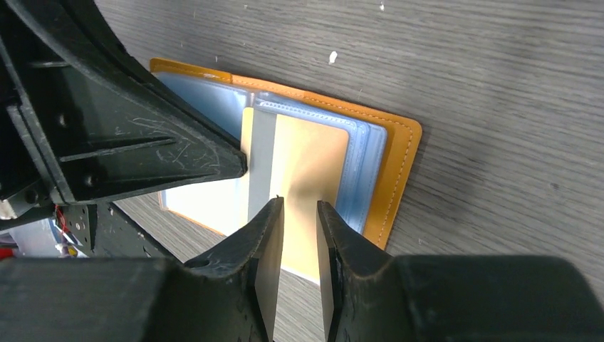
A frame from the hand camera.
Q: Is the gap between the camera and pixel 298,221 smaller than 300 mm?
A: yes
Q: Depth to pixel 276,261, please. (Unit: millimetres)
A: Maybe 132 mm.
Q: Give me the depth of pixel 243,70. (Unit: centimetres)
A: 17.6 cm.
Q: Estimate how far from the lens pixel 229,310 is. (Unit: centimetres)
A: Its depth is about 5.5 cm.
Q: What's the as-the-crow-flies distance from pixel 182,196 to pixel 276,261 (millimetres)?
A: Estimated: 92 mm.
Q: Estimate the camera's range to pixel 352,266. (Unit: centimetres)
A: The camera is 6.9 cm from pixel 352,266.
